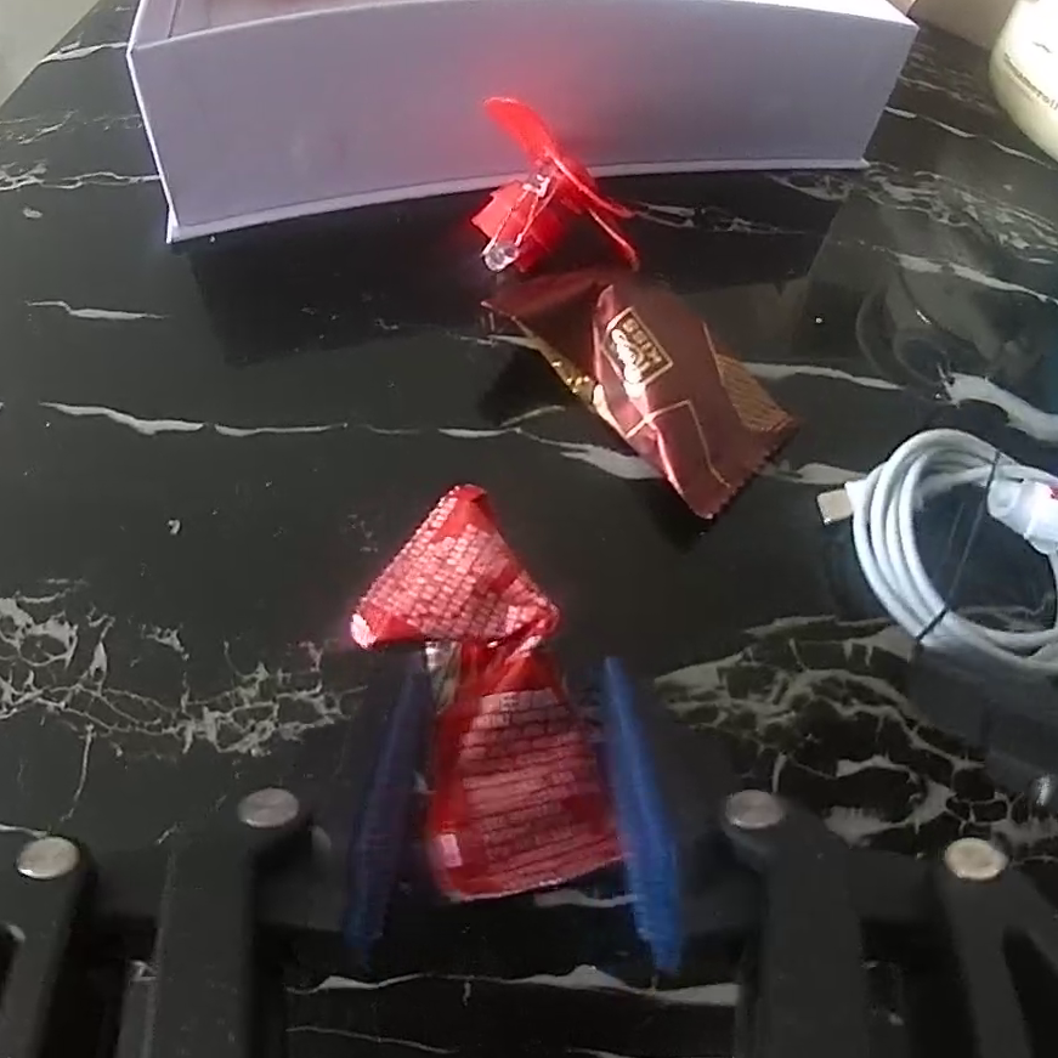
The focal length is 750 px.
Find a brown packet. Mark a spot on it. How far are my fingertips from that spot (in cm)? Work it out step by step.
Where the fingertips would meet: pixel (511, 658), depth ≈ 13.1 cm
Brown packet: pixel (643, 361), depth ≈ 14.8 cm
Forward = object depth - fingertip depth = 14.8 - 13.1 = 1.7 cm
Right of the fingertips ≈ 2.6 cm
Down from the fingertips ≈ -5.5 cm
Straight-line distance = √(forward² + right² + down²) = √(1.7² + 2.6² + (-5.5)²) = 6.3 cm
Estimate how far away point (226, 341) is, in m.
0.164
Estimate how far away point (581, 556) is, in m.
0.144
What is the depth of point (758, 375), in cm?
17.0
